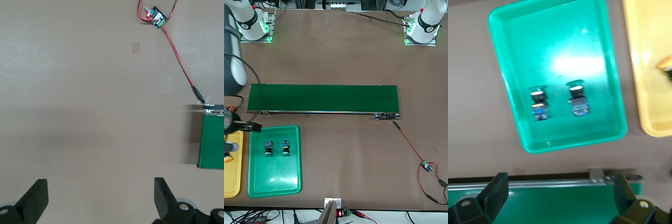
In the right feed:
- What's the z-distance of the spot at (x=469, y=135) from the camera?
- 49.0cm
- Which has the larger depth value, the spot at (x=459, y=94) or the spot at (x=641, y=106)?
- the spot at (x=459, y=94)
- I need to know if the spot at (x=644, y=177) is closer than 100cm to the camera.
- yes
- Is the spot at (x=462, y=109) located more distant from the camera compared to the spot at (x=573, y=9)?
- yes
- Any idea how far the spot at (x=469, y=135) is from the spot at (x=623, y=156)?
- 40.1cm
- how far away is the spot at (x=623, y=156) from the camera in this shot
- 43.1cm
